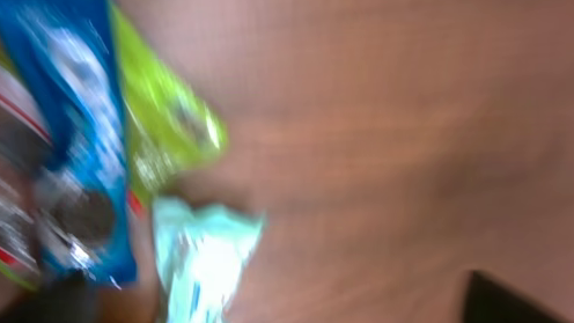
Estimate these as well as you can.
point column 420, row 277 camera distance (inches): 16
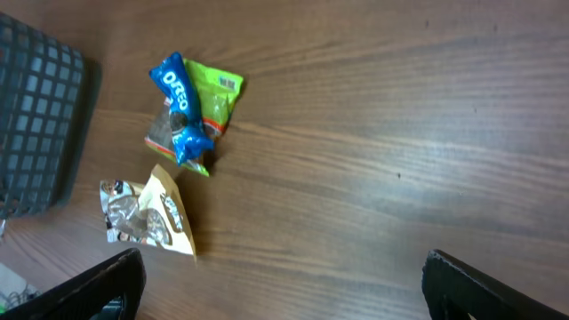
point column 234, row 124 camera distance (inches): 18
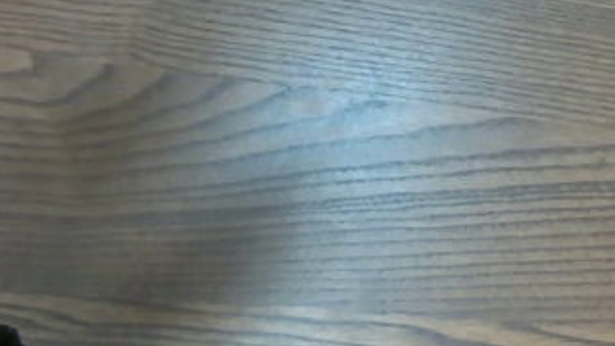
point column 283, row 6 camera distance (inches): 13
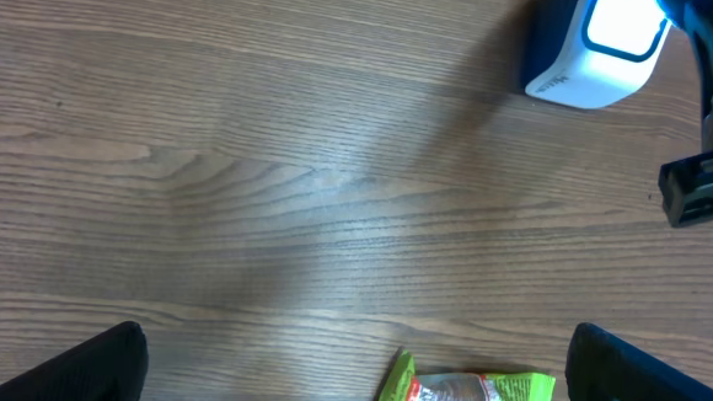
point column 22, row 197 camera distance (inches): 12
